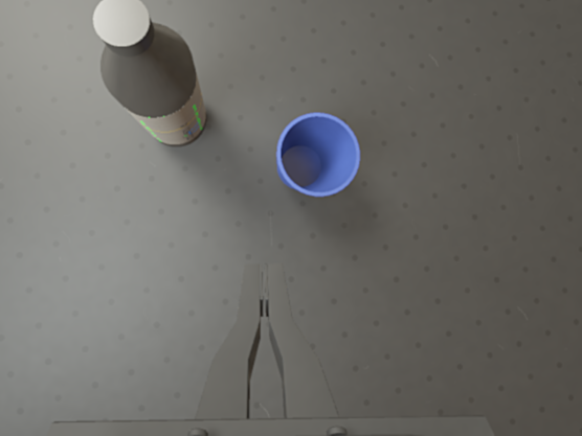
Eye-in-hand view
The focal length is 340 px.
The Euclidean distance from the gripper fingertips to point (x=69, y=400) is 0.338 m.
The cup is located 0.262 m from the end effector's fingertips.
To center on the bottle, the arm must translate left.
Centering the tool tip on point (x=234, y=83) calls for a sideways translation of 0.027 m to the left.
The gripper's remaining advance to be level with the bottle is 0.125 m.
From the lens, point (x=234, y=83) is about 0.392 m away.
